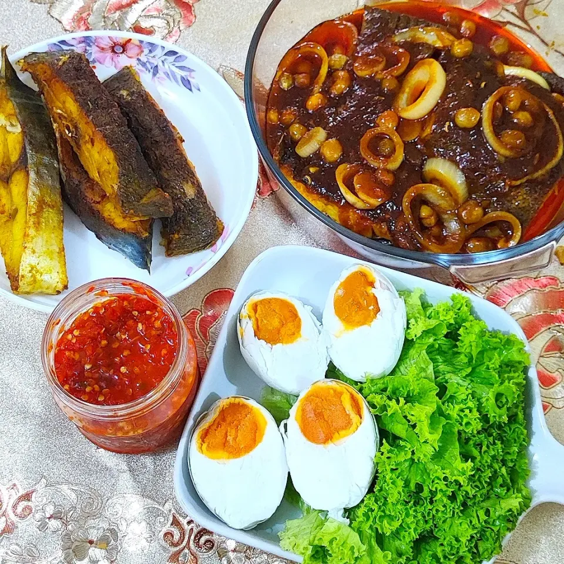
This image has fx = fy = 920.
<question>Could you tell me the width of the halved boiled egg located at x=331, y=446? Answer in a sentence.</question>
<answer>The breadth of the halved boiled egg located at x=331, y=446 is about 4.3 centimetres.</answer>
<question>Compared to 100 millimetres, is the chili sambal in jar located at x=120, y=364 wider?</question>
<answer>no</answer>
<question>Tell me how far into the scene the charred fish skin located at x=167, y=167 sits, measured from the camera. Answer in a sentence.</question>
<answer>The range from the camera to the charred fish skin located at x=167, y=167 is 49.5 centimetres.</answer>
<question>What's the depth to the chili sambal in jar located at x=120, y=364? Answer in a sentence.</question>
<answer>The camera sees the chili sambal in jar located at x=120, y=364 at a depth of 43.8 centimetres.</answer>
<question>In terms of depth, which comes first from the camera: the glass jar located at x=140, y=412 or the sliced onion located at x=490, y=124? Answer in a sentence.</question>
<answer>Looking at the glass jar located at x=140, y=412 and the sliced onion located at x=490, y=124, what sits nearer the lens is the glass jar.</answer>
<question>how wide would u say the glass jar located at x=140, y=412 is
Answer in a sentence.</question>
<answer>The real-world width of the glass jar located at x=140, y=412 is close to 7.2 centimetres.</answer>
